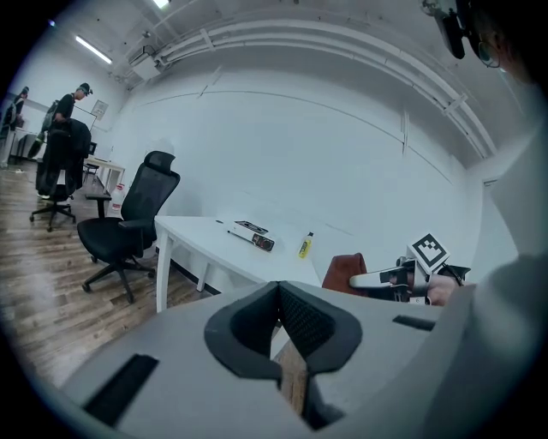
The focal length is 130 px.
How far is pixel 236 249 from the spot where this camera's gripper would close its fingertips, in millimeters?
574

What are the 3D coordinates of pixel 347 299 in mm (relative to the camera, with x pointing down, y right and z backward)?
(53, 48, -71)

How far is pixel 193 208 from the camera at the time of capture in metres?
1.183

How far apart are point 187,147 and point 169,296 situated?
5.031 feet

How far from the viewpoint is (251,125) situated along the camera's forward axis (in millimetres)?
1081

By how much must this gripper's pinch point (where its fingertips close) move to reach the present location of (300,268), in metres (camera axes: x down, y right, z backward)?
(0.238, 0.148, -0.614)

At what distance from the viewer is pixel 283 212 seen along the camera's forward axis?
3.438ft

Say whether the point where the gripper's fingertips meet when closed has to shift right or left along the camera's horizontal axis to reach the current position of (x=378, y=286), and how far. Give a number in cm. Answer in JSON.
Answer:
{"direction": "right", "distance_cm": 17.5}

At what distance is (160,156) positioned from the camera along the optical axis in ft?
2.689

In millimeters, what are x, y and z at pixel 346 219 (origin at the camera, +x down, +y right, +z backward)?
(-1, 583, -972)

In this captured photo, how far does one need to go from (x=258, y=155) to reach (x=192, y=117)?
44.49 inches

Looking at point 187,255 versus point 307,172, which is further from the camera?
point 187,255

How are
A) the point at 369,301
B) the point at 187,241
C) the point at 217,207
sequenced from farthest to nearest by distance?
the point at 217,207
the point at 187,241
the point at 369,301

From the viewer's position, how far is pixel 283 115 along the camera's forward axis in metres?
1.032

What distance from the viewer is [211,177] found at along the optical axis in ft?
3.765

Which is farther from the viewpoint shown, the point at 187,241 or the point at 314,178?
the point at 314,178

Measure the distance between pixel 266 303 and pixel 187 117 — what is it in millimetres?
2090

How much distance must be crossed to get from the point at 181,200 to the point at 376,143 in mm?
2011

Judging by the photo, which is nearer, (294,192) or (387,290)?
(387,290)

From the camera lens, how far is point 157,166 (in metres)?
0.814

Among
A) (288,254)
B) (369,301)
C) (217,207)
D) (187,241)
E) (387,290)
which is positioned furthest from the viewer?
(217,207)

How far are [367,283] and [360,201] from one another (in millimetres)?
973

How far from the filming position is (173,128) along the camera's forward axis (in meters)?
1.244

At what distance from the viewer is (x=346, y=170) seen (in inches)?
37.95

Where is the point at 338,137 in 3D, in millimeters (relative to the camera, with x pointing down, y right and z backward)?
(-722, 567, -966)

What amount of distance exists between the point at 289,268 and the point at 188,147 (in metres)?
1.588

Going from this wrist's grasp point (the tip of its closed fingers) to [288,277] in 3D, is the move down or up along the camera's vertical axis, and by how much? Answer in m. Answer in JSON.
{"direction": "down", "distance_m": 0.211}
